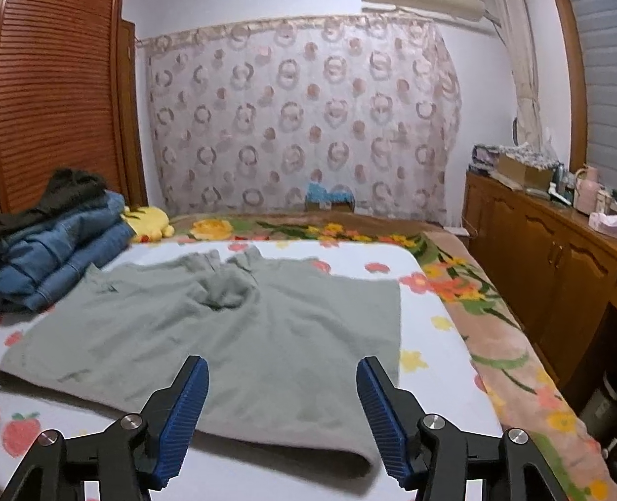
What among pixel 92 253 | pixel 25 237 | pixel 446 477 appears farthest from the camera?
pixel 92 253

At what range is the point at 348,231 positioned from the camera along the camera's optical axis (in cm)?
138.2

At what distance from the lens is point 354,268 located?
440 mm

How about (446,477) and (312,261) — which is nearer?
(446,477)

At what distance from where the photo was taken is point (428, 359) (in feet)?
0.859

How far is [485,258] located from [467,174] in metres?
0.627

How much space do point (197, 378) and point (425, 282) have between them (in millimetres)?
362

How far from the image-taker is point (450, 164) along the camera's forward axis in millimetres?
1969

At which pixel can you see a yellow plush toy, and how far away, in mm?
(149, 222), 1204 mm

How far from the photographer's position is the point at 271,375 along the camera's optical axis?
0.231 meters

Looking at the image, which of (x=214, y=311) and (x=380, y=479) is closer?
(x=380, y=479)

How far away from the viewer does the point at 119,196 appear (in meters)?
0.490

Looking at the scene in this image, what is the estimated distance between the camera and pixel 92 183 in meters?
0.416

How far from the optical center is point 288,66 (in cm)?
185.8

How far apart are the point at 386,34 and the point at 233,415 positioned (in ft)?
7.446

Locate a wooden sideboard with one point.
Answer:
(556, 264)

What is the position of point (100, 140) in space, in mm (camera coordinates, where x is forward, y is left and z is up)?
(1066, 872, 507)

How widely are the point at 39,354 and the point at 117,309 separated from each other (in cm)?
11.3

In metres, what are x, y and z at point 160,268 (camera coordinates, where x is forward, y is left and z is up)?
(0.423, 0.216, -0.022)
